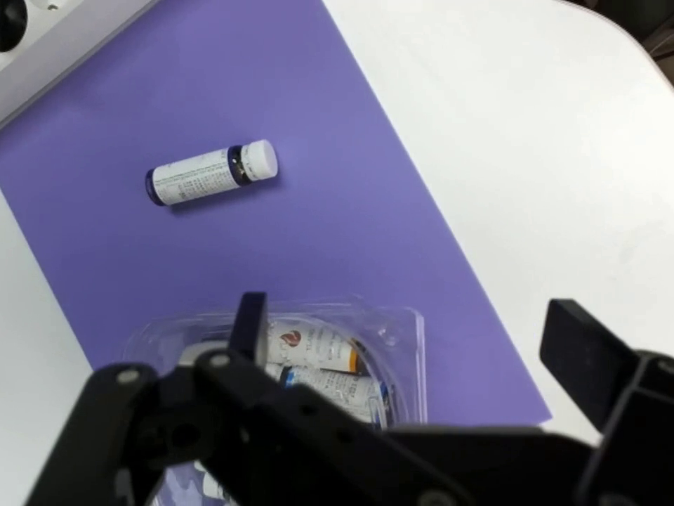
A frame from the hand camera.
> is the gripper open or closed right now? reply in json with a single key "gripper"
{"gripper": "open"}
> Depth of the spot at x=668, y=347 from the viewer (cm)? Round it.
27 centimetres
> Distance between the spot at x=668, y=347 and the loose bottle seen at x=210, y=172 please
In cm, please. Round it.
26 centimetres
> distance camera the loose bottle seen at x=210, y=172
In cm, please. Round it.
29 centimetres
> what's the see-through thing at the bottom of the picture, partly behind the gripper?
a clear plastic container
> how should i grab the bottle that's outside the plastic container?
gently, across its labeled middle
